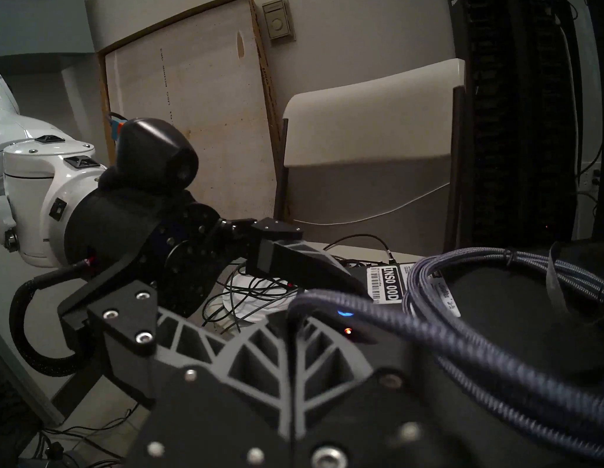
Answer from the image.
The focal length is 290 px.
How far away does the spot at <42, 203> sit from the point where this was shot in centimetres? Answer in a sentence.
Looking through the camera, the spot at <42, 203> is about 17.4 cm away.
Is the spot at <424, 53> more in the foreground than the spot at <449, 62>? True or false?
false
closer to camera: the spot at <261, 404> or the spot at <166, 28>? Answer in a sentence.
In the comparison between the spot at <261, 404> and the spot at <166, 28>, the closer to the camera is the spot at <261, 404>.
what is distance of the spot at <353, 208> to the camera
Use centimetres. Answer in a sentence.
The picture puts the spot at <353, 208> at a depth of 108.3 cm.
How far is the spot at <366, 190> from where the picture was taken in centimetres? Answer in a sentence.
The picture puts the spot at <366, 190> at a depth of 105.3 cm.
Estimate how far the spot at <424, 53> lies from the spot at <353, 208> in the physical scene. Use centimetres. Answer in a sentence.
The distance separating the spot at <353, 208> and the spot at <424, 53> is roughly 56.0 cm.
